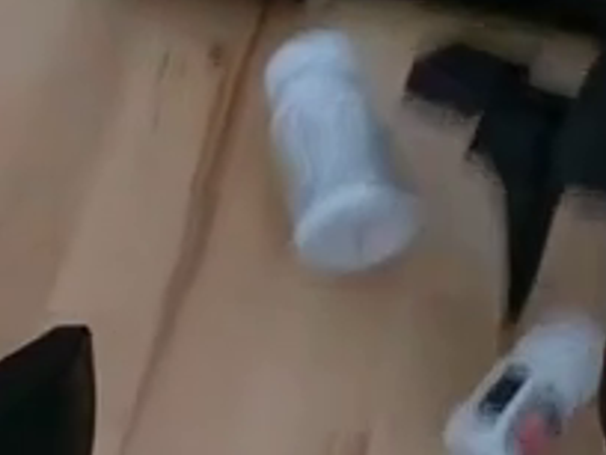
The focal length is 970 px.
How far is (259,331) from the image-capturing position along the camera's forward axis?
0.399 metres

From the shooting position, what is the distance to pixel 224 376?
38.8cm

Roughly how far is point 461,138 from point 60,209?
0.616 ft

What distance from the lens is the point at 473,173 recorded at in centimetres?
44.7

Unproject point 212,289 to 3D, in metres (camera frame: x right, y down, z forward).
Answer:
(-0.039, 0.026, 0.406)

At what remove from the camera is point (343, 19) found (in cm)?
48.7

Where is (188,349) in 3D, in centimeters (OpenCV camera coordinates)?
(-4.7, 4.9, 39.2)

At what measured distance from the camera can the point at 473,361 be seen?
1.314 feet

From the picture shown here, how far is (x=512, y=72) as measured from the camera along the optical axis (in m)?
0.350

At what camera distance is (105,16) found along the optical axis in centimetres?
47.5

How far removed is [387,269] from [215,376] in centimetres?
8.9

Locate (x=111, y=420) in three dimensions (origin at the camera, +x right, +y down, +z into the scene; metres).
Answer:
(-0.075, 0.075, 0.374)

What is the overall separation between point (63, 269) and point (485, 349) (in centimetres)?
18.0

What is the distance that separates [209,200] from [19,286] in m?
0.090

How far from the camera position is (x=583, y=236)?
43.6 cm

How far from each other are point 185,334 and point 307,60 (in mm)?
128

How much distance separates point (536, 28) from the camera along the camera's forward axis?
495 millimetres

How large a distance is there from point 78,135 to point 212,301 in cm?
10.4
